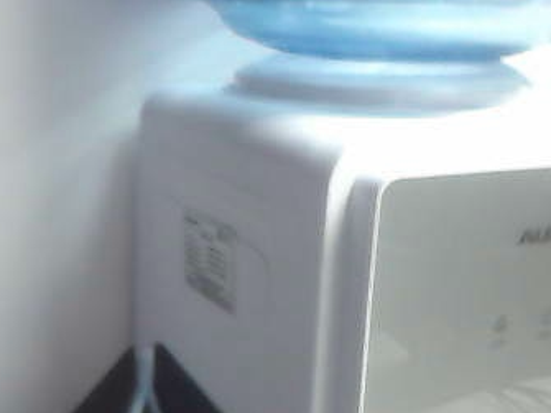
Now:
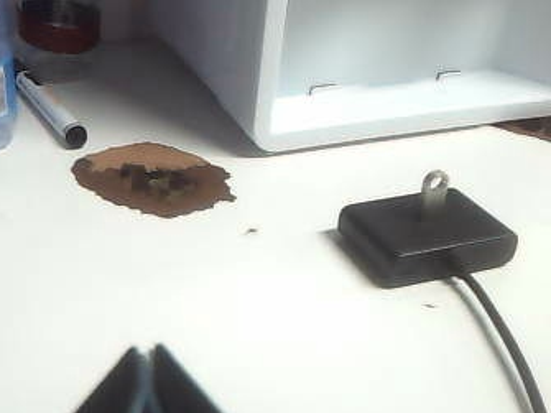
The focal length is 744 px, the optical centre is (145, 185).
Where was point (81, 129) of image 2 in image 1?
out of view
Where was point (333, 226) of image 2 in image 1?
out of view
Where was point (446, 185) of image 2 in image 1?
out of view
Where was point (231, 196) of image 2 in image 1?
out of view
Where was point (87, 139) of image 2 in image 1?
out of view
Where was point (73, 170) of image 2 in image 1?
out of view
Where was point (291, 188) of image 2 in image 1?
out of view
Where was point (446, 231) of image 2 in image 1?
out of view
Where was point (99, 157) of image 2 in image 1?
out of view
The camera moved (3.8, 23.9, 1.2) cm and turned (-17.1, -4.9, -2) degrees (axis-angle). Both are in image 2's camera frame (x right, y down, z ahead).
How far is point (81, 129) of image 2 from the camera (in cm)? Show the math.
Match in image 1: out of view, so can't triangulate
Estimated depth ≈ 50.3 cm
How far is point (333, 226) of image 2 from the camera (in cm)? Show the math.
Match in image 1: out of view, so can't triangulate
Estimated depth ≈ 42.0 cm
